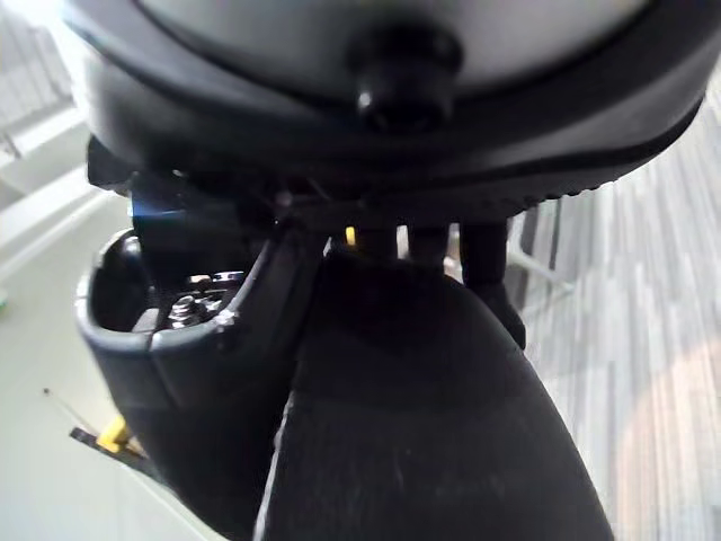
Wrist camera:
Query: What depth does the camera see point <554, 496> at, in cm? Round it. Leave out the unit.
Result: 5
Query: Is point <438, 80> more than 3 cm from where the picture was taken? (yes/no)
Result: Yes.
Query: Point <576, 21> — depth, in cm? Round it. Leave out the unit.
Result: 4
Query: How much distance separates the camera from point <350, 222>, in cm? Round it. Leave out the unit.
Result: 7
